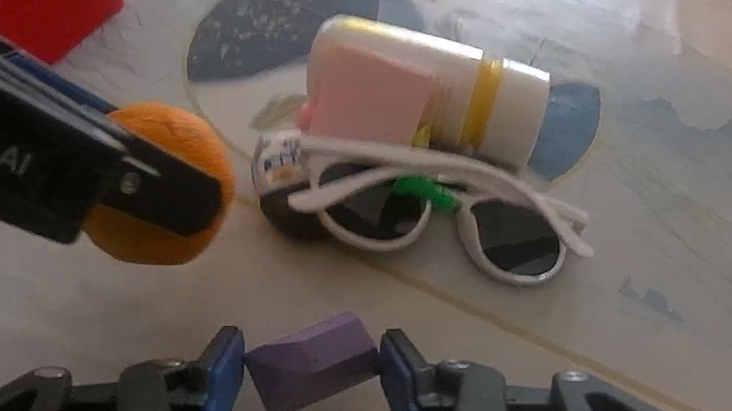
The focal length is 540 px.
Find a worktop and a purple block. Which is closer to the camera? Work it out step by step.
Worktop: pixel (653, 126), depth ≈ 26.6 cm
Purple block: pixel (312, 362), depth ≈ 13.4 cm
Depths: 13.4 < 26.6
Closer to the camera: purple block
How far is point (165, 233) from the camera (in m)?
0.147
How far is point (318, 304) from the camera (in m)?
0.199
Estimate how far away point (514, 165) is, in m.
0.229
